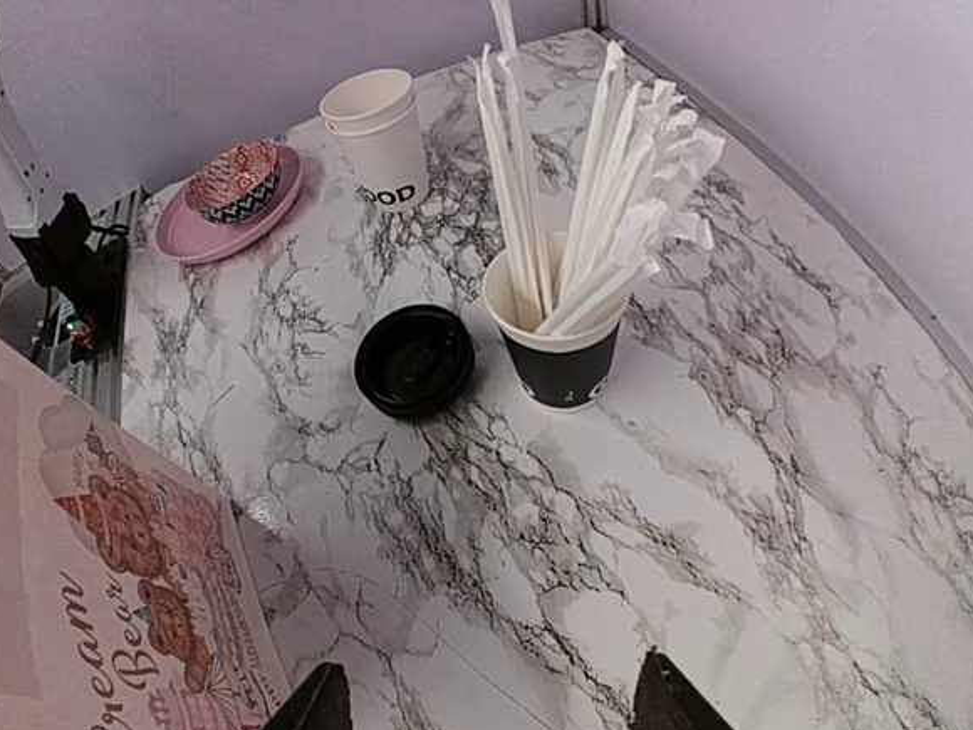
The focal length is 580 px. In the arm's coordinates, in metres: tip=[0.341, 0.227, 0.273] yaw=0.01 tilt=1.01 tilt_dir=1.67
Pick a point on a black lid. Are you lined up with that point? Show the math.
Black lid: at (416, 356)
Going straight down, the gripper lands at: (551, 708)
Gap right in the picture ≈ -0.088 m
Gap up in the picture ≈ 0.257 m
Picture right, in the arm's axes = (cos(yaw), sin(yaw)) = (cos(0.01), sin(0.01)) = (1.000, 0.010)
Picture up, in the arm's axes = (-sin(yaw), cos(yaw)) = (-0.010, 1.000)
Move = gap right × picture right + gap up × picture up = -0.088 × (1.000, 0.010) + 0.257 × (-0.010, 1.000) = (-0.091, 0.256) m
New position = tip + move = (0.341, 0.227) + (-0.091, 0.256) = (0.250, 0.483) m
Length of the move = √((-0.091)² + 0.256²) = 0.272 m
Lined up (within 0.02 m)? 0.272 ≥ 0.02, so no
